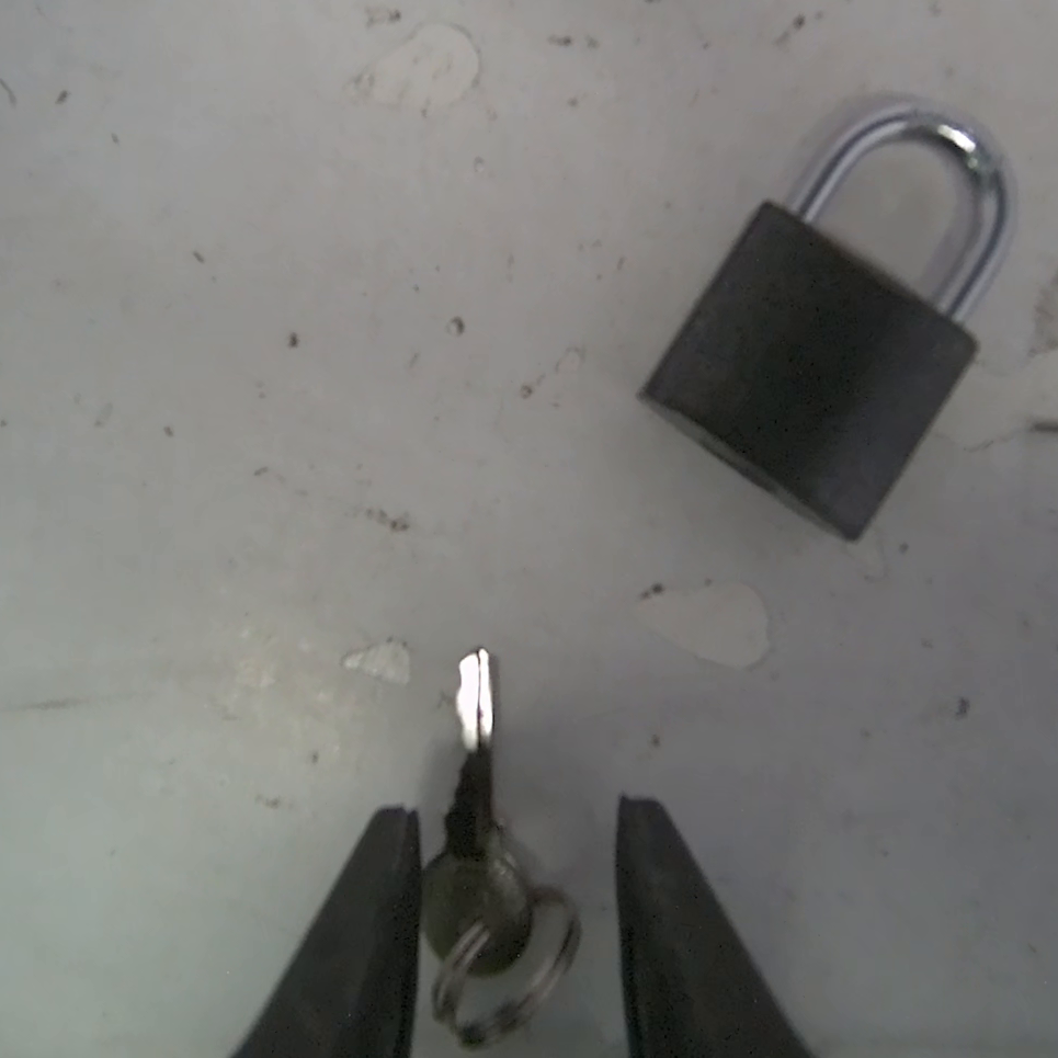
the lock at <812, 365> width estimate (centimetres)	3.1
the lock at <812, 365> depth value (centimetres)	9.0
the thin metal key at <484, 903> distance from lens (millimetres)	98
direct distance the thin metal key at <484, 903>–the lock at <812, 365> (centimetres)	7.8
